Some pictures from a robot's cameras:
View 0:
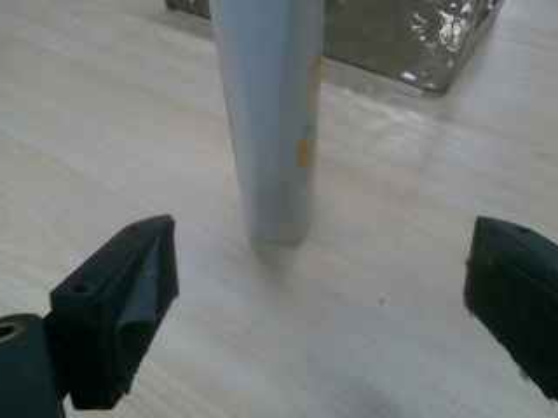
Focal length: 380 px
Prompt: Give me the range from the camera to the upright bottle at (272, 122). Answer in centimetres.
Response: I'd say 12.7 centimetres.

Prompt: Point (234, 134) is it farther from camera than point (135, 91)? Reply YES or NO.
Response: NO

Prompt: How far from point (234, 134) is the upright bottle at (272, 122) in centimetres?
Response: Roughly 2.0 centimetres in a straight line.

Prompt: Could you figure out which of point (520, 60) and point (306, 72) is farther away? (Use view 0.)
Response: That's point (520, 60).

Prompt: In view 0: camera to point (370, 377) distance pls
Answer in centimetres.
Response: 14.5 centimetres.

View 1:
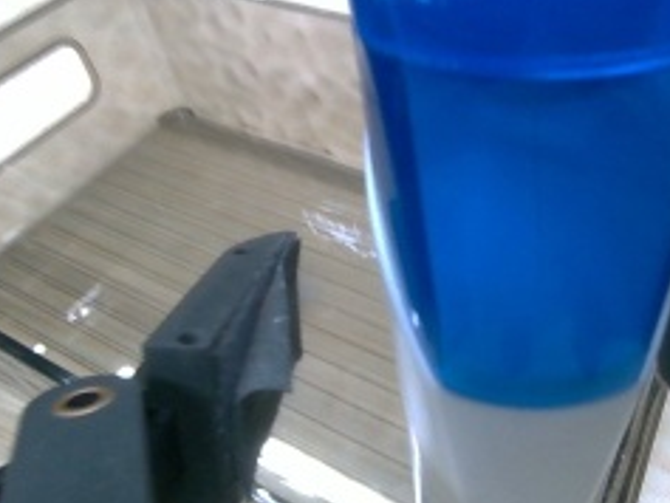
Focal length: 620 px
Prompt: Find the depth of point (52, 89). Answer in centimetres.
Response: About 37.0 centimetres from the camera.

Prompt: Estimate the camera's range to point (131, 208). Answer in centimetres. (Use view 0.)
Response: Depth: 20.0 centimetres.

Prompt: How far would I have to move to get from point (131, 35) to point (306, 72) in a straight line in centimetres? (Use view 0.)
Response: It comes to 25.5 centimetres.

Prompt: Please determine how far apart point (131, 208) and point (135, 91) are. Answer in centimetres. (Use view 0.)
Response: Roughly 10.6 centimetres in a straight line.

